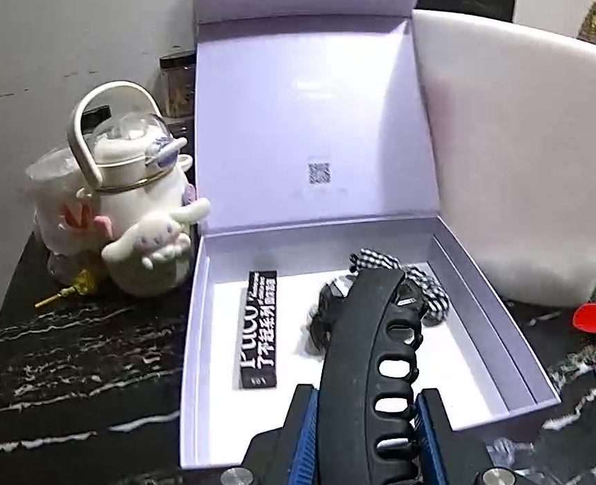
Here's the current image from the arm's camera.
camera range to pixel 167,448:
258mm
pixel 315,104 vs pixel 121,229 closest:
Pixel 121,229
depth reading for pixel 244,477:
76mm
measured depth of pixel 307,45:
393mm
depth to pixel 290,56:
391mm
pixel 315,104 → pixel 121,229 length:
206mm
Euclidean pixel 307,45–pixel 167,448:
375mm
